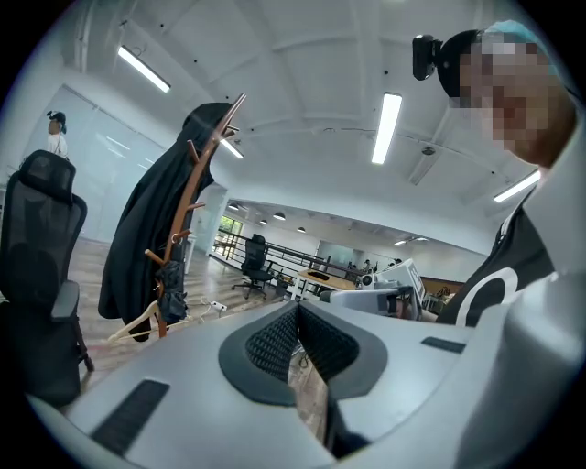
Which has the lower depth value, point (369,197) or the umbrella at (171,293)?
The umbrella at (171,293).
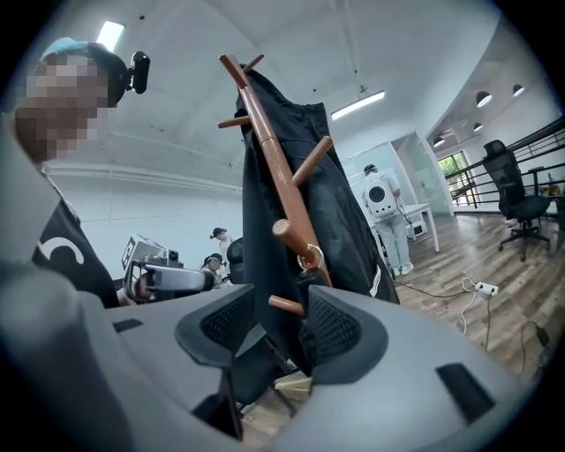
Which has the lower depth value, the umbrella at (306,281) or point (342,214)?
The umbrella at (306,281).
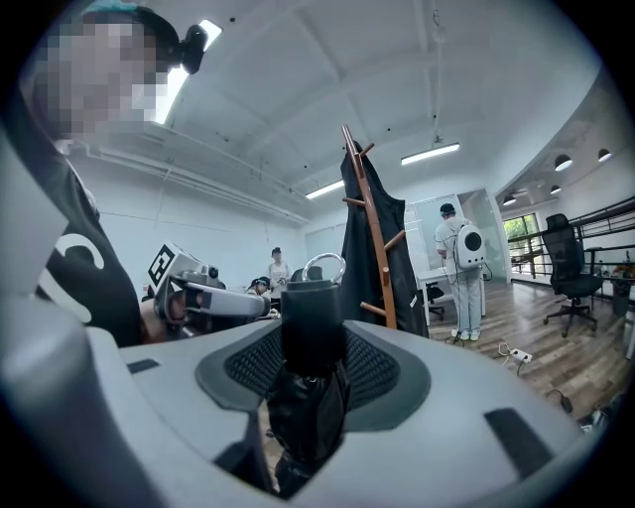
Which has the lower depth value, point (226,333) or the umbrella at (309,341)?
Point (226,333).
